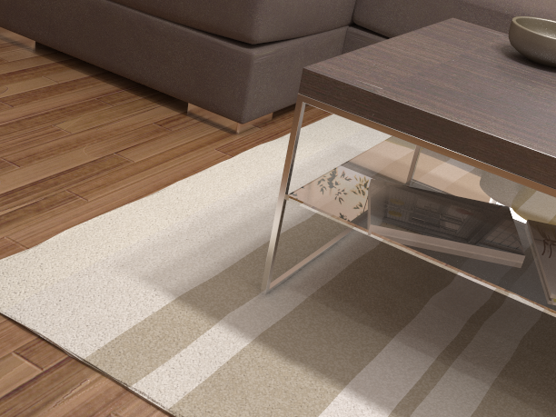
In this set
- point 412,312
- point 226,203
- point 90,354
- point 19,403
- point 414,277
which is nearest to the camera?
point 19,403

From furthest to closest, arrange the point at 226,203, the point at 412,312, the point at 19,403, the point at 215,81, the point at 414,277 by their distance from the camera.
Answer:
the point at 215,81 → the point at 226,203 → the point at 414,277 → the point at 412,312 → the point at 19,403

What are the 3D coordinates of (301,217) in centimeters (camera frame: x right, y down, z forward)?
(7, 3, 228)

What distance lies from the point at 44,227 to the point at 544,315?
4.19 feet

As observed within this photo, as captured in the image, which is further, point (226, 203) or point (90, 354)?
point (226, 203)

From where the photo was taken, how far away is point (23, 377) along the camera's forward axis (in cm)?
151

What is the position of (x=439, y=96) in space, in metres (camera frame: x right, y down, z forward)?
(0.33, -0.22, 1.64)

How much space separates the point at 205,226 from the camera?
7.01ft

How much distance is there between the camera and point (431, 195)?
1.88 meters

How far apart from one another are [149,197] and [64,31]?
1.08 m

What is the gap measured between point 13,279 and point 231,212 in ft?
2.16

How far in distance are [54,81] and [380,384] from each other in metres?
1.81

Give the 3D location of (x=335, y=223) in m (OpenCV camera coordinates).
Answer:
(0.16, 0.04, 2.29)

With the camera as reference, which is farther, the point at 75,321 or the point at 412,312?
the point at 412,312

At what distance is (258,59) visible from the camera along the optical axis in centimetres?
264

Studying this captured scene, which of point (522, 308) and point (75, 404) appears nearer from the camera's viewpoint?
point (75, 404)

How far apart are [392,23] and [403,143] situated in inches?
37.4

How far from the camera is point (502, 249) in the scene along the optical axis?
5.56 ft

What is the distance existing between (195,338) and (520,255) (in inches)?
27.8

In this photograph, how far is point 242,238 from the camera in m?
2.12

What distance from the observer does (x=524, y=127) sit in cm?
155

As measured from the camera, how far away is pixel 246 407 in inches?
60.2

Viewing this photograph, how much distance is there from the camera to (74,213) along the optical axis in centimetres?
210
